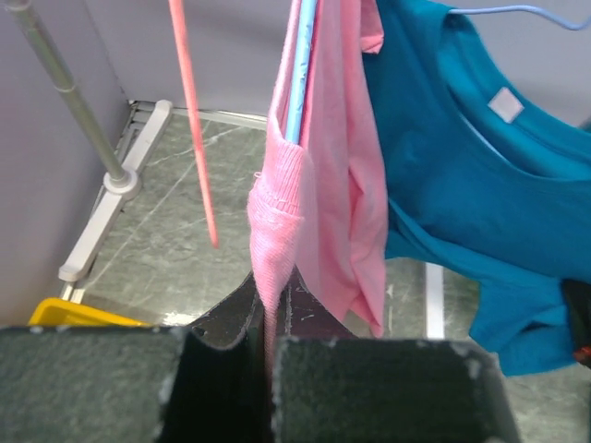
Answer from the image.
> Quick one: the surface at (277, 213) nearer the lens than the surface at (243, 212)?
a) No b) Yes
b)
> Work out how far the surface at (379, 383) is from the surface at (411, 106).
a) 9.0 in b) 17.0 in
b)
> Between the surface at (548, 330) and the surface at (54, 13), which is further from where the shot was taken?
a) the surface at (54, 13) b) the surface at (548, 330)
a)
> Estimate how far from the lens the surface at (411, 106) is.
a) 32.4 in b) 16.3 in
b)
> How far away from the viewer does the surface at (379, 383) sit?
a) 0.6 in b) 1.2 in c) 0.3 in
b)
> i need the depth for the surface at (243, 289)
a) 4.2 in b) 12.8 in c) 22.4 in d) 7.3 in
a)
